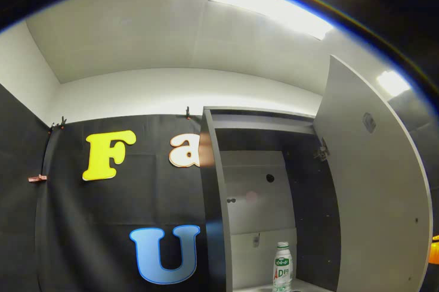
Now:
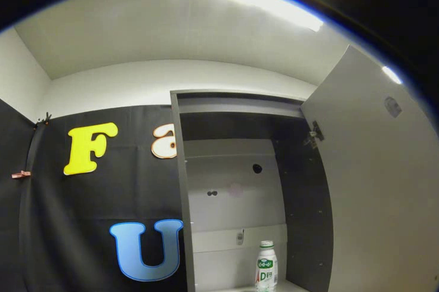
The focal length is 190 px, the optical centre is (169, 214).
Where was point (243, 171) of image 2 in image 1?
[258, 181]
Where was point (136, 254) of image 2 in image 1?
[155, 258]
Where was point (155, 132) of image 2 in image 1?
[172, 141]
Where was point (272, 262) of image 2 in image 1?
[288, 260]
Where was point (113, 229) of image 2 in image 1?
[132, 234]
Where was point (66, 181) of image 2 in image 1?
[85, 186]
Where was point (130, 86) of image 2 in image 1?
[144, 94]
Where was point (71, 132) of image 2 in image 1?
[89, 138]
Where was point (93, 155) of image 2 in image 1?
[113, 162]
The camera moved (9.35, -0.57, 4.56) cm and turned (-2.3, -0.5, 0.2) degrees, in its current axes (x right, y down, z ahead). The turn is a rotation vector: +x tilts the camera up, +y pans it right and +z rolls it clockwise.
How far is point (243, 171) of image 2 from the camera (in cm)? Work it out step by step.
Same point in image 1: (258, 181)
Lens distortion: too large to triangulate
Depth ~ 65.6 cm
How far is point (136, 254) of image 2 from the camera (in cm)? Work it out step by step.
Same point in image 1: (155, 258)
Lens distortion: too large to triangulate
Depth ~ 79.0 cm
